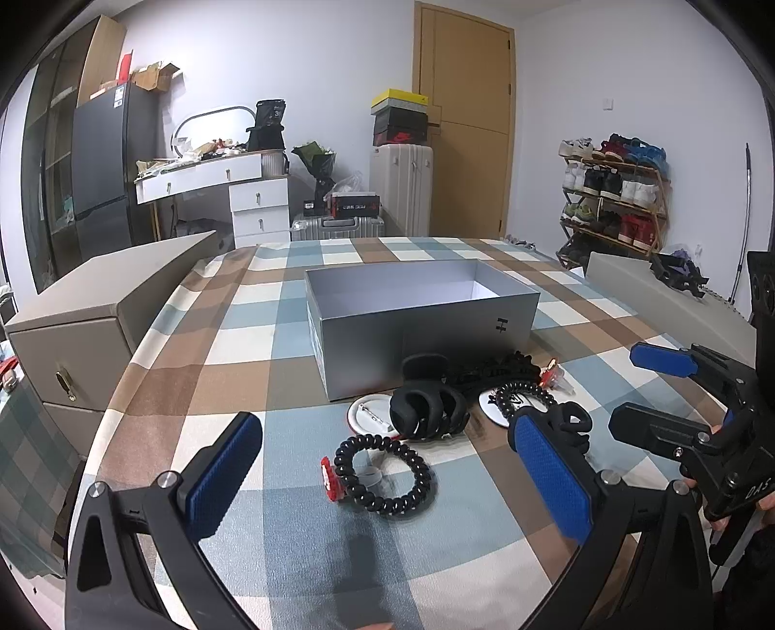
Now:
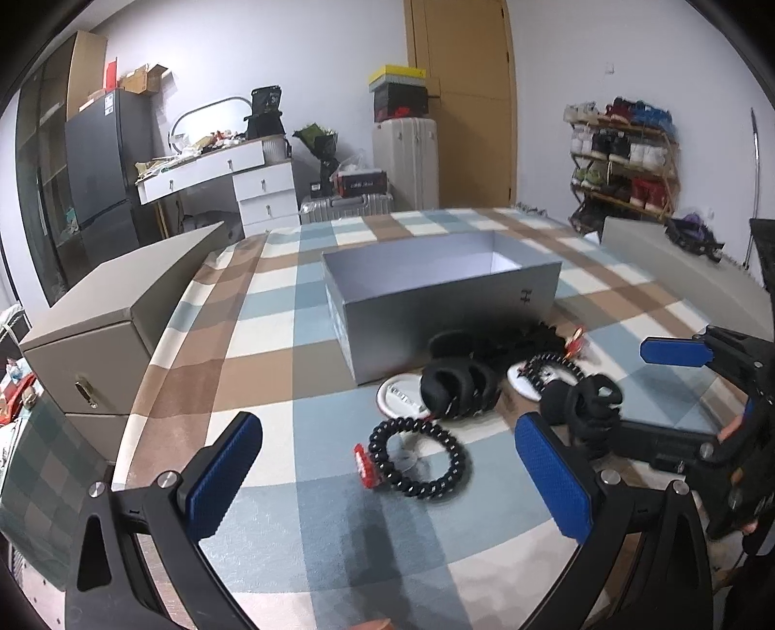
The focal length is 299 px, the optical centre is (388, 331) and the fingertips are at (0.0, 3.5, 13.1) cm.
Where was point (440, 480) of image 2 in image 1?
[404, 498]
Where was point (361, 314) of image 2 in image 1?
[338, 331]
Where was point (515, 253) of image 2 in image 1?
[496, 283]
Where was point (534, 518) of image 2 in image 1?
[503, 537]
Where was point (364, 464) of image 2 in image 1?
[329, 476]
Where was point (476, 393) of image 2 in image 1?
[444, 416]
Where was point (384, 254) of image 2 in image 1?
[368, 276]
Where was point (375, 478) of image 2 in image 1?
[339, 491]
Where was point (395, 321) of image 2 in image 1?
[371, 341]
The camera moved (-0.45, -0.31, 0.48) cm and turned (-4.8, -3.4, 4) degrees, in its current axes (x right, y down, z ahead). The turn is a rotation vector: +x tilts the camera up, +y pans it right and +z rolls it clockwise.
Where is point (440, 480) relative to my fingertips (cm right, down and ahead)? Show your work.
In image 1: (404, 498)
Lens distortion: too large to triangulate
Depth ≈ 13.0 cm
Right of the camera ≈ 2.5 cm
Down from the camera ≈ 7.2 cm
From the fingertips = (right, down, depth) - fingertips = (2.5, 7.2, 13.0) - (0.0, 3.5, 13.1) = (2.5, 3.7, -0.1) cm
Between the fingers? no
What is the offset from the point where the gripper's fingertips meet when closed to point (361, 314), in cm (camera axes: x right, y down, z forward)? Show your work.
In image 1: (338, 331)
Lens distortion: small
Without the rotation = (338, 331) rotated by (4.8, 3.4, -4) degrees = (355, 309)
Shift in x = 355 - 361 = -6 px, too small to triangulate
Depth ≈ 17.7 cm
Right of the camera = (x - centre x) × depth / focal length = (361 - 388) × 17.7 / 299 = -1.6 cm
Down from the camera = (y - centre y) × depth / focal length = (314 - 331) × 17.7 / 299 = -1.0 cm
From the fingertips = (right, down, depth) - fingertips = (-1.6, -1.0, 17.7) - (0.0, 3.5, 13.1) = (-1.6, -4.5, 4.6) cm
Between the fingers? no
